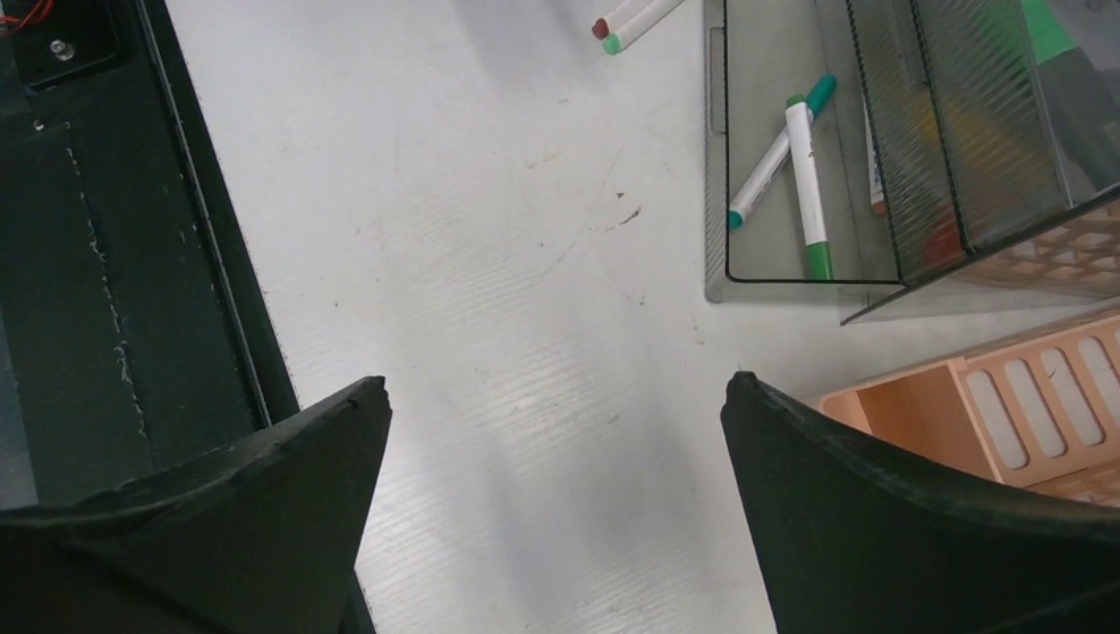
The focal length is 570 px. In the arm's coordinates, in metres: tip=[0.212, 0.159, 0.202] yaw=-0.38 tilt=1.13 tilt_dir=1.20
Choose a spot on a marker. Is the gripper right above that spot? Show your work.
Marker: pixel (764, 175)
Where the gripper would land: (566, 431)
Error right in the picture ≈ 0.121 m
Error up in the picture ≈ 0.152 m
Picture right, in the arm's axes = (cos(yaw), sin(yaw)) = (cos(-0.38), sin(-0.38)) = (0.929, -0.371)
Picture up, in the arm's axes = (-sin(yaw), cos(yaw)) = (0.371, 0.929)
Move = error right × picture right + error up × picture up = 0.121 × (0.929, -0.371) + 0.152 × (0.371, 0.929) = (0.169, 0.096) m
New position = tip + move = (0.212, 0.159) + (0.169, 0.096) = (0.381, 0.255) m
Length of the move = √(0.169² + 0.096²) = 0.194 m
Lined up (within 0.02 m)? 0.194 ≥ 0.02, so no
